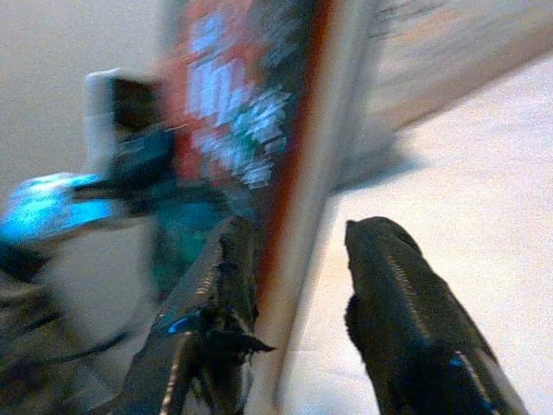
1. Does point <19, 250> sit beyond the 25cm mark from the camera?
yes
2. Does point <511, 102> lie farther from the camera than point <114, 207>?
yes
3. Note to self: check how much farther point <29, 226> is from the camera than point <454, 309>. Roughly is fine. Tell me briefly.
The gap is 25cm.
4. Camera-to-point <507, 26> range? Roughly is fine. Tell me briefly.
That's 92cm.
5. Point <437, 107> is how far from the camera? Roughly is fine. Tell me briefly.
It's 93cm away.
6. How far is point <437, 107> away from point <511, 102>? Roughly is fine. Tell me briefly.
About 17cm apart.
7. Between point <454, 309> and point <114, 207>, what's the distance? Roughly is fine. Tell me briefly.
About 28cm, straight-line.
